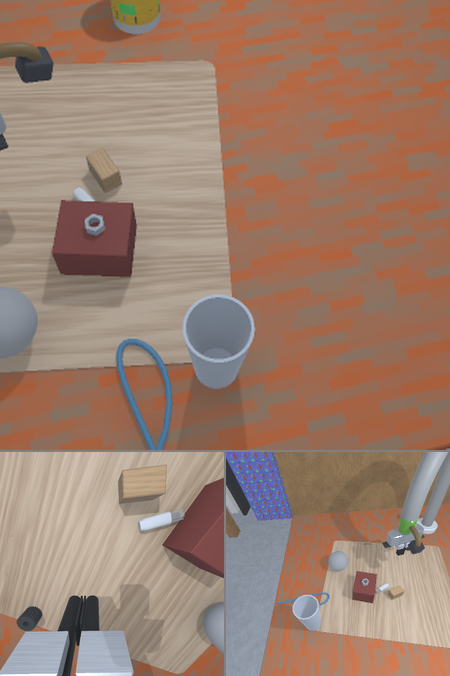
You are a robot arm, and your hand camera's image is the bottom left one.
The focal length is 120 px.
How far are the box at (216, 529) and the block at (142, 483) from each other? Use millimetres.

76 mm

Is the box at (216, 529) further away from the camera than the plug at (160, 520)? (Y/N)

N

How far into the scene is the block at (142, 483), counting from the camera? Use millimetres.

116 mm

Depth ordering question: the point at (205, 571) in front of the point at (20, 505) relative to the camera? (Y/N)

N

